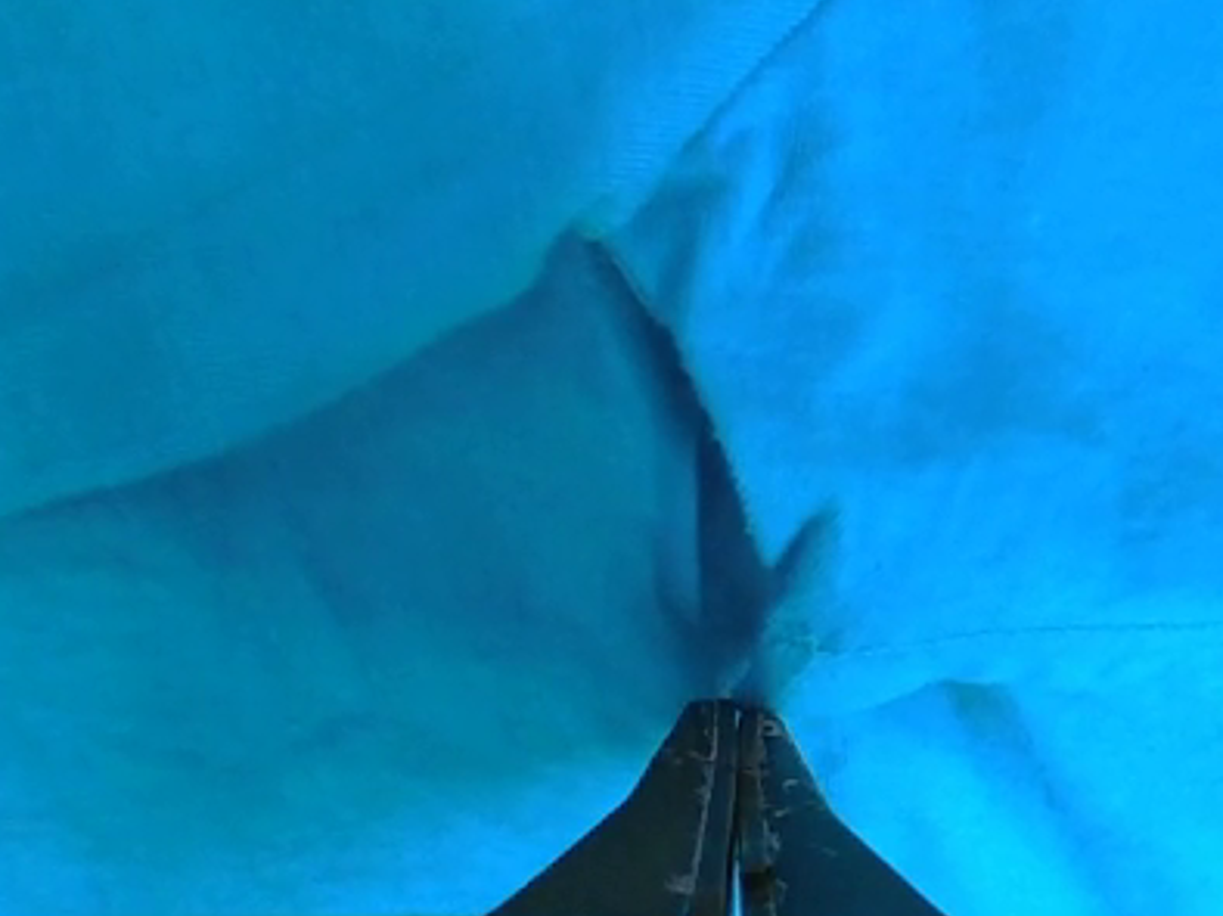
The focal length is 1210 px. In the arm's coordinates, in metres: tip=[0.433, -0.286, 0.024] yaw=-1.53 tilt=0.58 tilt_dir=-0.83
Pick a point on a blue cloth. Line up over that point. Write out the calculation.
Blue cloth: at (1050, 302)
Going straight down, the gripper lands at: (718, 706)
Error right in the picture ≈ 0.041 m
Error up in the picture ≈ 0.048 m
Picture right, in the arm's axes = (cos(yaw), sin(yaw)) = (cos(-1.53), sin(-1.53)) = (0.041, -0.999)
Picture up, in the arm's axes = (-sin(yaw), cos(yaw)) = (0.999, 0.041)
Move = error right × picture right + error up × picture up = 0.041 × (0.041, -0.999) + 0.048 × (0.999, 0.041) = (0.050, -0.039) m
Target = tip + move = (0.433, -0.286) + (0.050, -0.039) = (0.483, -0.325) m
Distance to move = √(0.050² + (-0.039)²) = 0.063 m
Already lined up (within 0.02 m)? 0.063 ≥ 0.02, so no
